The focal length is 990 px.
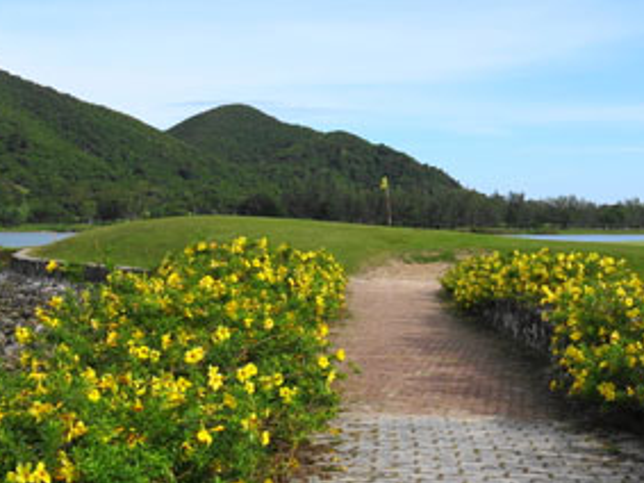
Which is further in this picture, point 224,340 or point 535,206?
point 535,206

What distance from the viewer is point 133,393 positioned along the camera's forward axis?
238 inches

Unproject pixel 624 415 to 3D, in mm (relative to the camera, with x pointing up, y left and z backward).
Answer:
(-1636, -2840, -9768)

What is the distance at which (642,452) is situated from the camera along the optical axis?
8724mm

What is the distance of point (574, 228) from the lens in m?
67.9

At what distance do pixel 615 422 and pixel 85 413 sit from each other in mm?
6174

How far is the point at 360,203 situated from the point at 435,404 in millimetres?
61023

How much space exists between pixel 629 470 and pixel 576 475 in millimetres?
487

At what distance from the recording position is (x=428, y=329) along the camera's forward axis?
16363mm

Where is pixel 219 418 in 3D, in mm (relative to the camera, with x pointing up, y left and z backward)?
(-1044, 612, -5905)

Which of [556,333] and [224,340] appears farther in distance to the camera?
[556,333]

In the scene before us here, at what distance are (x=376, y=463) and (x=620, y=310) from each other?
431 cm

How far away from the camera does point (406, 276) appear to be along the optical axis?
86.0ft

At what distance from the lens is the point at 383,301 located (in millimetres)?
20045

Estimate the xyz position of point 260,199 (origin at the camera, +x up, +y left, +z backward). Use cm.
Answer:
(327, 481, -7681)

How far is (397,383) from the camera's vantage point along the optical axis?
11728mm

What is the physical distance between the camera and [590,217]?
70.6 meters

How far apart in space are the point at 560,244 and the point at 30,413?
95.0ft

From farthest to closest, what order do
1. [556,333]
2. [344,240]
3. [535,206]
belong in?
1. [535,206]
2. [344,240]
3. [556,333]

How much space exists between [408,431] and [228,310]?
2001 millimetres

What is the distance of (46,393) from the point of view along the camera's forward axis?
5.45 meters

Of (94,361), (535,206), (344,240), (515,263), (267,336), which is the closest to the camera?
(94,361)

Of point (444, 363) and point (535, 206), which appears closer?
point (444, 363)
